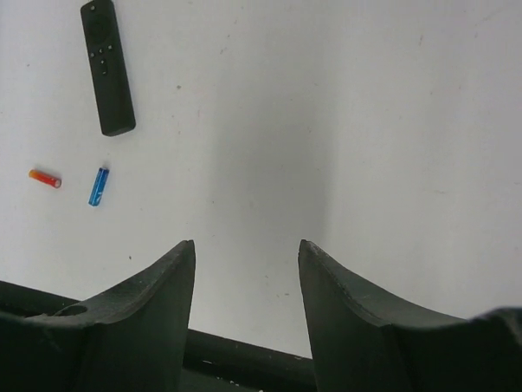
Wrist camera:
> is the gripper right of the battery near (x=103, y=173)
yes
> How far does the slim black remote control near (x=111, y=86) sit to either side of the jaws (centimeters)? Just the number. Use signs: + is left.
+14.5
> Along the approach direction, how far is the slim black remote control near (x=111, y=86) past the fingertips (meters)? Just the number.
0.247
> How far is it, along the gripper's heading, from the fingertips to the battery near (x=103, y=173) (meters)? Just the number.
0.185
